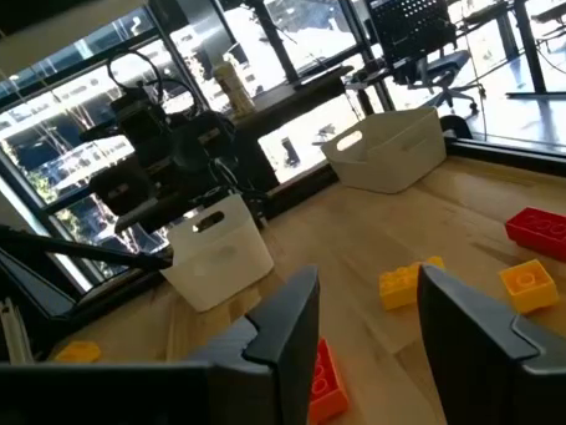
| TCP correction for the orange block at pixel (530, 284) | 14 cm right / 10 cm down |
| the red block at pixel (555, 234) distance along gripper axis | 22 cm |
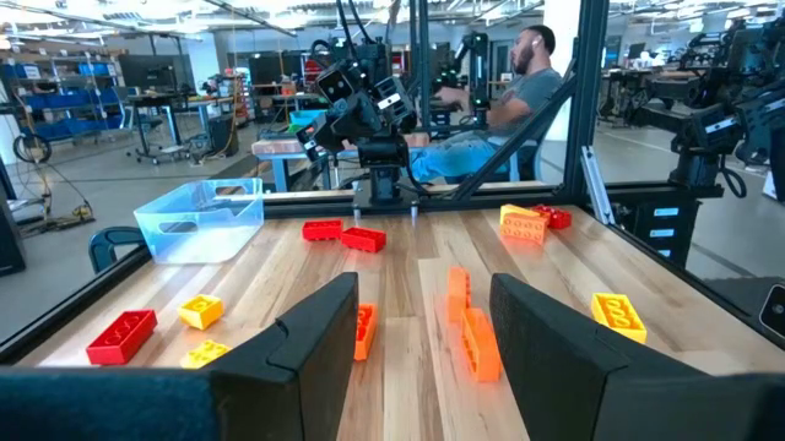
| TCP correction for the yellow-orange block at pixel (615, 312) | 20 cm right / 16 cm down |
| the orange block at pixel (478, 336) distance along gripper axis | 20 cm |
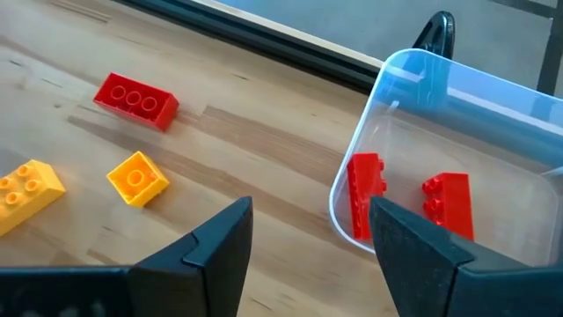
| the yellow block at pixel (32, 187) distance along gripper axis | 11 cm |
